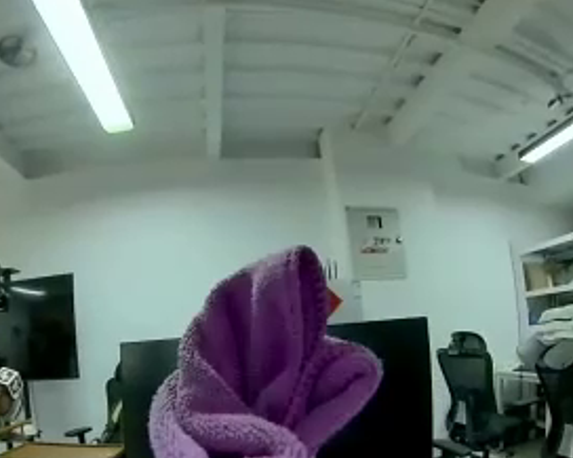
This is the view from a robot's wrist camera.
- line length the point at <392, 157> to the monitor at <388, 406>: 2.5 m
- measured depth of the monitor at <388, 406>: 0.4 m
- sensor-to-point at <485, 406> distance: 1.6 m
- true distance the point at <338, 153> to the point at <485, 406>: 2.0 m
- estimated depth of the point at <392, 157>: 2.7 m
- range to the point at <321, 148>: 2.7 m
